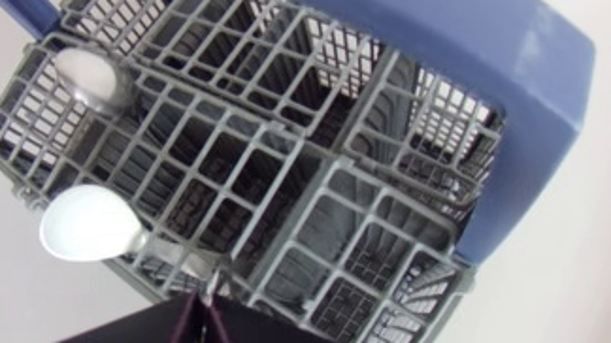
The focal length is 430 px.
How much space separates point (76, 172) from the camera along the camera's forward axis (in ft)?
0.511

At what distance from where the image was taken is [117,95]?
0.139 metres

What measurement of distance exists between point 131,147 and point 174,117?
0.070 feet

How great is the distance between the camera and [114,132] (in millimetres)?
159

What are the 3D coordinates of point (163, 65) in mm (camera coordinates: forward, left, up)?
(165, 57, 44)

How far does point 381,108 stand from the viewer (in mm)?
162

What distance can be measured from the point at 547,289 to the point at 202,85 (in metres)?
0.226

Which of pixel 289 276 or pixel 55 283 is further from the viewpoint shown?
pixel 55 283

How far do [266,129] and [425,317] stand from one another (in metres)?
0.080

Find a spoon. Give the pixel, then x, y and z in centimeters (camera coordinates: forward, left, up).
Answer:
(85,221), at (11.8, 6.7, -1.5)

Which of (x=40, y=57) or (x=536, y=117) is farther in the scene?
(x=40, y=57)

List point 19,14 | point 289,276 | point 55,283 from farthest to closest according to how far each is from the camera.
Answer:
point 55,283
point 19,14
point 289,276

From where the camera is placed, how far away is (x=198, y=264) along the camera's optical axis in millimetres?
140

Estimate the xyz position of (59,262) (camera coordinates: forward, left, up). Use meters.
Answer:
(0.269, 0.176, -0.067)

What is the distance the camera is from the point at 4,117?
170mm

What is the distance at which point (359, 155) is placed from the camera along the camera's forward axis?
143 millimetres

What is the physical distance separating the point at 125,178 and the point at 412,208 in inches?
4.21

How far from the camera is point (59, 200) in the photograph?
11.6cm
